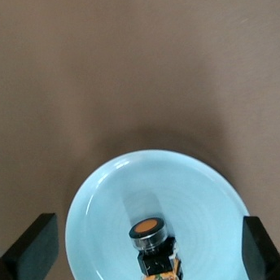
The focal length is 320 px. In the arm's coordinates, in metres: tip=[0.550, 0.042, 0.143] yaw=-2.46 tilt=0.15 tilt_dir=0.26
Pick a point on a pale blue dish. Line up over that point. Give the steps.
Pale blue dish: pixel (98, 214)
Spot straight below the gripper: (180, 164)
Offset right in the image ~ -0.085 m
Offset up in the image ~ -0.054 m
Image right, in the arm's axes = (cos(yaw), sin(yaw)) = (cos(-2.46), sin(-2.46)) = (-0.777, -0.630)
Image up, in the arm's axes = (-sin(yaw), cos(yaw)) = (0.630, -0.777)
Move = offset right * image right + offset up * image up = -0.085 * (-0.777, -0.630) + (-0.054) * (0.630, -0.777) = (0.032, 0.096) m
New position = tip + move = (0.550, 0.042) + (0.032, 0.096) = (0.582, 0.138) m
Length of the move = sqrt(0.032**2 + 0.096**2) = 0.101 m
Lined up before the move (within 0.02 m)? 0.101 >= 0.02, so no
